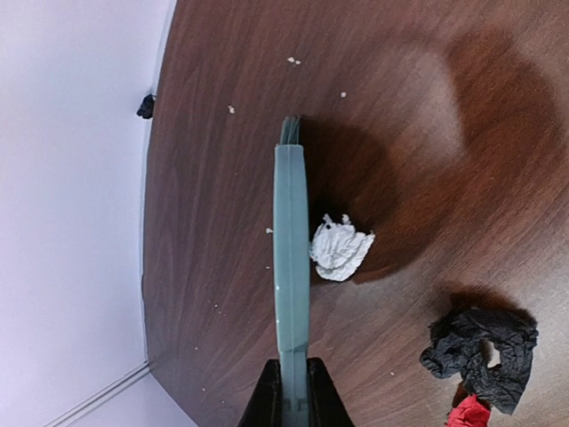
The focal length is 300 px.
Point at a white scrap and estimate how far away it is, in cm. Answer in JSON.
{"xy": [339, 248], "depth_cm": 16.1}
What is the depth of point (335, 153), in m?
0.159
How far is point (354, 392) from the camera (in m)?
0.217
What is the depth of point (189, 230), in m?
0.279
